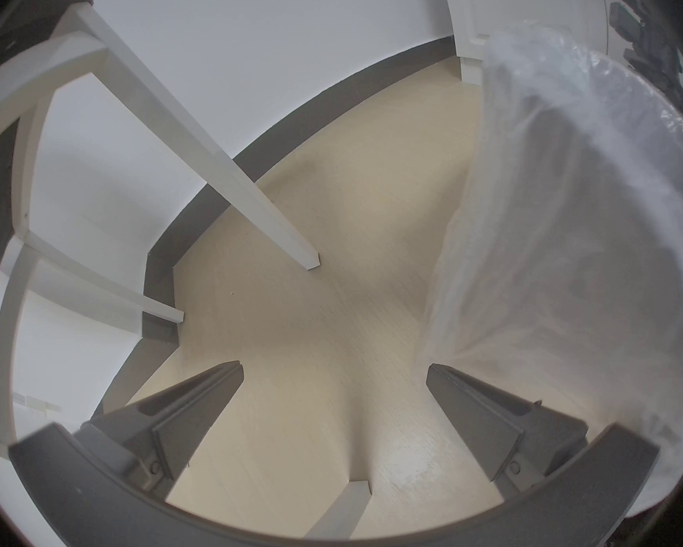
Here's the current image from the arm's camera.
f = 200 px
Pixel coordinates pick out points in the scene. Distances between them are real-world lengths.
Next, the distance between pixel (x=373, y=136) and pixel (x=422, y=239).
~316 millimeters
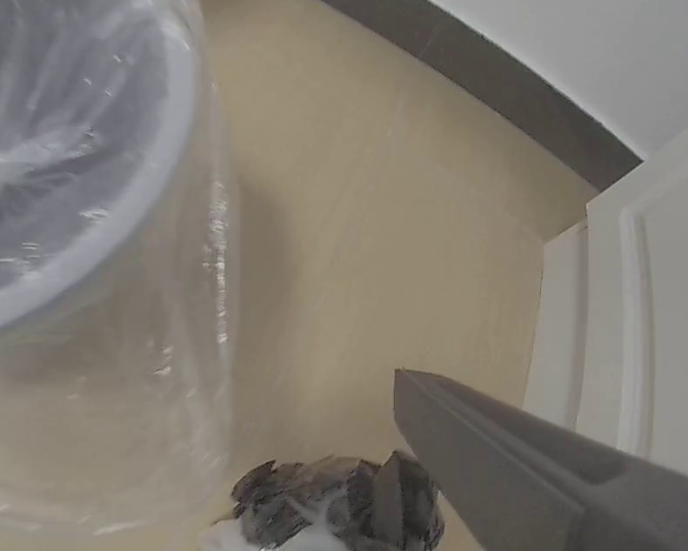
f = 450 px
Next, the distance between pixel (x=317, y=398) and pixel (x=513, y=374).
~240 millimeters
